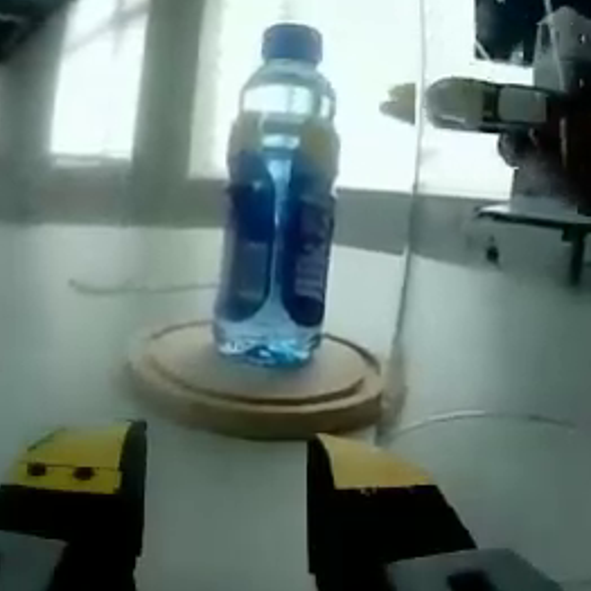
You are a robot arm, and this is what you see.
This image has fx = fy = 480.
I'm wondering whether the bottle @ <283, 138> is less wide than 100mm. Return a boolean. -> true
